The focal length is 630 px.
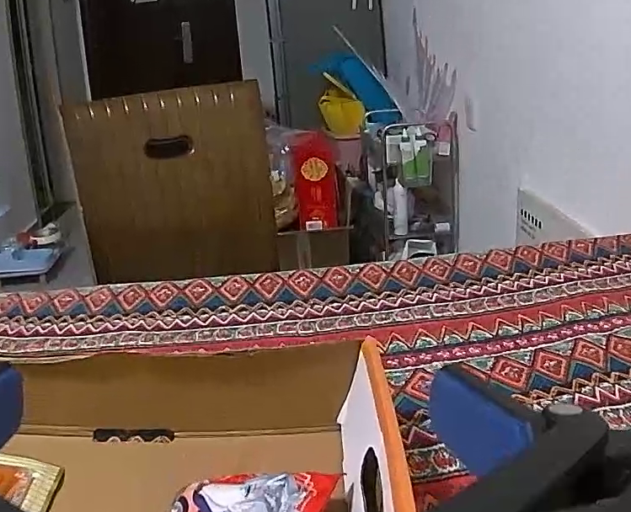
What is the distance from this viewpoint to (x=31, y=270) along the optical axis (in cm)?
261.6

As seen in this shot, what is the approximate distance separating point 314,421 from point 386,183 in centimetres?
171.9

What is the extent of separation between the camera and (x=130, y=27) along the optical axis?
439.6 centimetres

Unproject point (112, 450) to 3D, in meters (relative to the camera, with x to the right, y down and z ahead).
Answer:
(-0.133, 0.133, 0.393)

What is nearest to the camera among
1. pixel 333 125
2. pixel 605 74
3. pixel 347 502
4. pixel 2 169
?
pixel 347 502

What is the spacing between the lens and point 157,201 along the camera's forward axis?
1.144 m

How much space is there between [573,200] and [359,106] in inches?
56.84

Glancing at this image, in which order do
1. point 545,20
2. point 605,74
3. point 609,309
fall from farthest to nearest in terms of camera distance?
1. point 545,20
2. point 605,74
3. point 609,309

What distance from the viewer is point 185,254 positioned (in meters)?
1.186

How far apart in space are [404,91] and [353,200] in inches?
28.75

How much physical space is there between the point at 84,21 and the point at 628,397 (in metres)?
4.770

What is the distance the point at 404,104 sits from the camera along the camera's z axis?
264.9 cm

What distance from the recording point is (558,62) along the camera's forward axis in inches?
48.68

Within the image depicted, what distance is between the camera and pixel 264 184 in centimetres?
121.0

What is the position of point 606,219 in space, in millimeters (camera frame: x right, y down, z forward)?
(570, -64, 1127)

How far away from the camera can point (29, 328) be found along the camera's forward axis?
0.568m

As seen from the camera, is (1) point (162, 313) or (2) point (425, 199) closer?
(1) point (162, 313)

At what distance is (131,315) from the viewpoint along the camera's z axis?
0.595 m

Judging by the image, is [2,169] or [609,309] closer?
[609,309]

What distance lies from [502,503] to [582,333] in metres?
0.485

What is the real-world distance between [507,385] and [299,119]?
267.0 cm

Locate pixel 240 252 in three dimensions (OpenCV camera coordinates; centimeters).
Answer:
(-14.7, -0.7, 122.7)

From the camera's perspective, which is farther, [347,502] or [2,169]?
[2,169]
